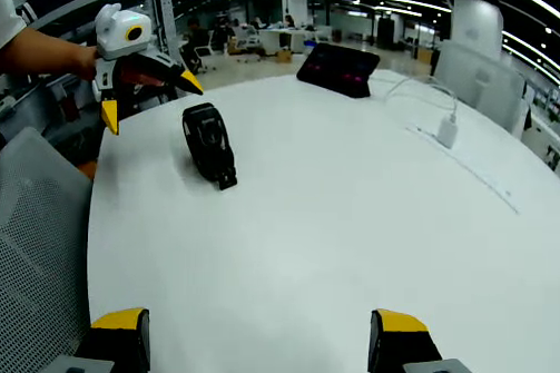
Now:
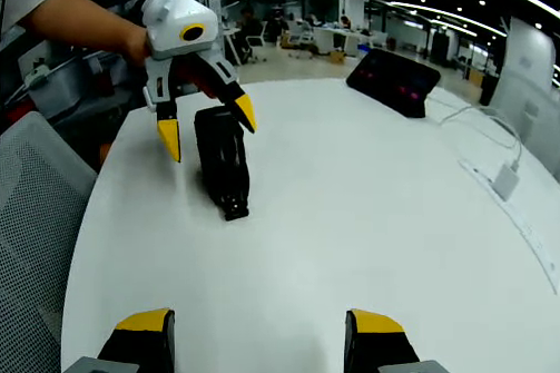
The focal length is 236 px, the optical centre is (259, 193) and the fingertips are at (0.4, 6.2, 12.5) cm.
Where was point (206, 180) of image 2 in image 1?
[198, 164]
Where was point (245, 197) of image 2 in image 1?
[233, 169]
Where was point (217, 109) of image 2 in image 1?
[197, 107]
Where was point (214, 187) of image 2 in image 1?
[206, 167]
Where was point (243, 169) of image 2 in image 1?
[228, 151]
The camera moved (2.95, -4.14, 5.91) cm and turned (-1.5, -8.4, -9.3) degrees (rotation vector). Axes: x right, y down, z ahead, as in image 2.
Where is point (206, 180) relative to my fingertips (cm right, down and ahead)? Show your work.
In image 1: (198, 164)
Lens distortion: small
Corrected for the turn = (198, 164) rotated by (1.5, 8.4, 9.3) degrees = (239, 152)
Shift in x = 239 - 206 = 33 px
Pixels from centre = 239 - 259 = -20 px
Depth = (focal length · move right - pixels from centre · move ahead) / shift = (236 · 2.95 - (-20) · 5.91) / 33 = (696.2 - (-118.2)) / 33 = 814.4 / 33 = 24.7 cm
Right of the camera ≈ -5.7 cm
Down from the camera ≈ -1.4 cm
From the fingertips = (right, down, depth) - fingertips = (-5.7, -1.4, 24.7) - (0.4, 6.2, 12.5) = (-6.1, -7.6, 12.2) cm
Between the fingers? no
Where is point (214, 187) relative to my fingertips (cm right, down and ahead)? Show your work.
In image 1: (206, 167)
Lens distortion: small
Corrected for the turn = (206, 167) rotated by (1.5, 8.4, 9.3) degrees = (246, 156)
Shift in x = 246 - 214 = 32 px
Pixels from centre = 246 - 259 = -13 px
Depth = (focal length · move right - pixels from centre · move ahead) / shift = (236 · 2.95 - (-13) · 5.91) / 32 = (696.2 - (-76.83)) / 32 = 773.03 / 32 = 24.2 cm
Right of the camera = (x - centre x) · depth / focal length = (214 - 259) · 24.2 / 236 = -4.6 cm
Down from the camera = (y - centre y) · depth / focal length = (187 - 193) · 24.2 / 236 = -0.6 cm
From the fingertips = (right, down, depth) - fingertips = (-4.6, -0.6, 24.2) - (0.4, 6.2, 12.5) = (-5.0, -6.8, 11.7) cm
Between the fingers? no
